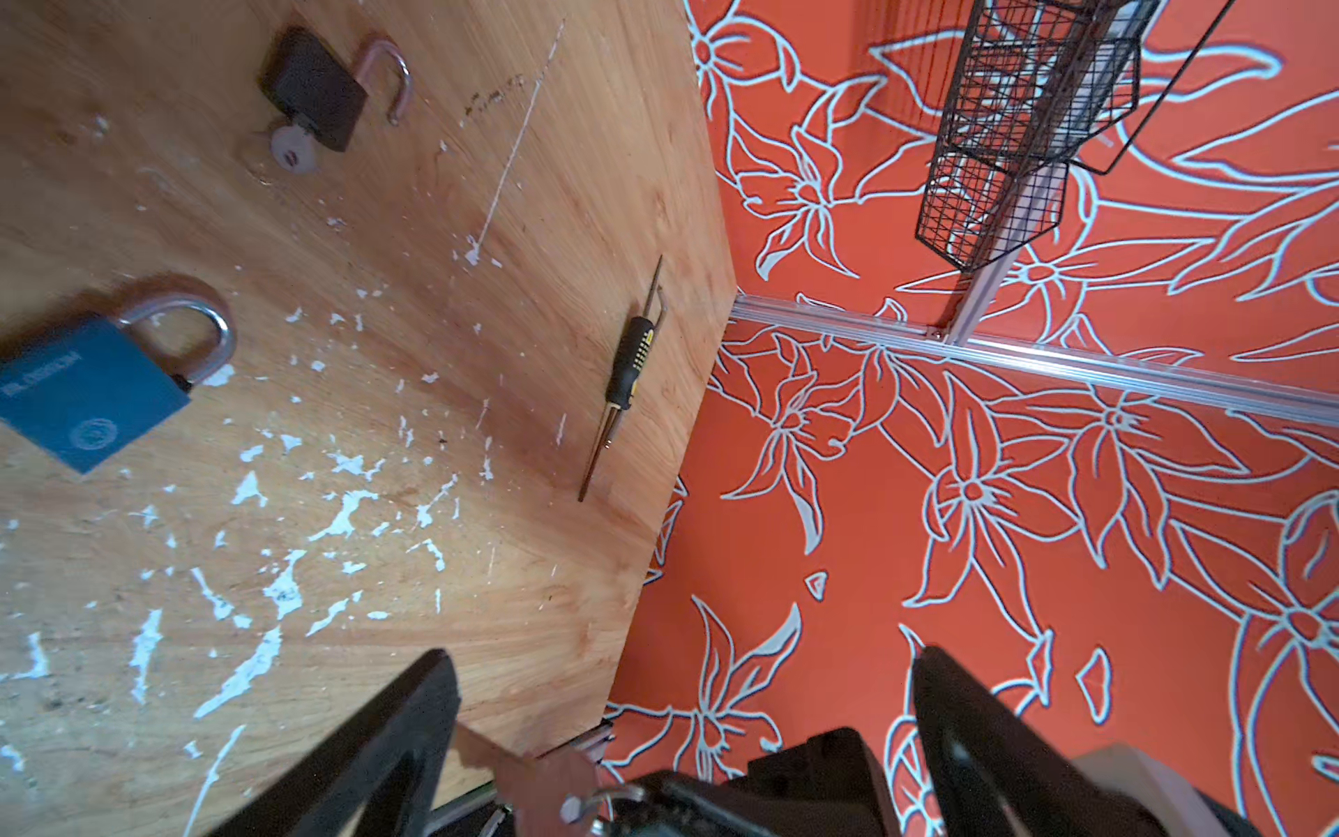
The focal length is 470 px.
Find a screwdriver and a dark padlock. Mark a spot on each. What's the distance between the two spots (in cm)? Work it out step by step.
Screwdriver: pixel (639, 335), depth ≈ 49.5 cm
Dark padlock: pixel (318, 94), depth ≈ 19.3 cm
Difference in the image plane ≈ 11.9 cm
Depth difference = 49.5 − 19.3 = 30.2 cm
Total distance = √(difference in the image plane² + depth difference²) = √(11.9² + 30.2²) = 32.5 cm
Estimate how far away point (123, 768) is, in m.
0.188
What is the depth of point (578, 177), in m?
0.379
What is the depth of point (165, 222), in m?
0.168
